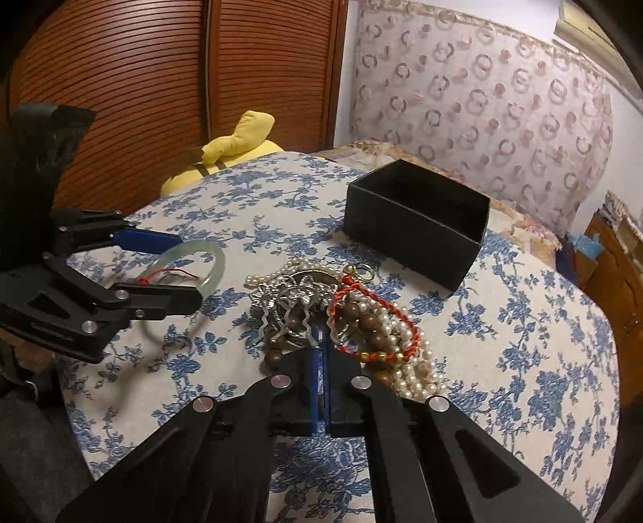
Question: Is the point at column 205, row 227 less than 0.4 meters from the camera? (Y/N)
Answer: Y

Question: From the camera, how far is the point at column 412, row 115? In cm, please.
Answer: 164.4

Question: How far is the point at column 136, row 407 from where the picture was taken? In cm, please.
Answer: 11.2

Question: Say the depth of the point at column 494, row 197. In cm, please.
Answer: 159.4

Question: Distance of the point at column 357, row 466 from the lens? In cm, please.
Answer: 10.6

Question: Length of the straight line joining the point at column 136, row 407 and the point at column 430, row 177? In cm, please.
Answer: 36.5

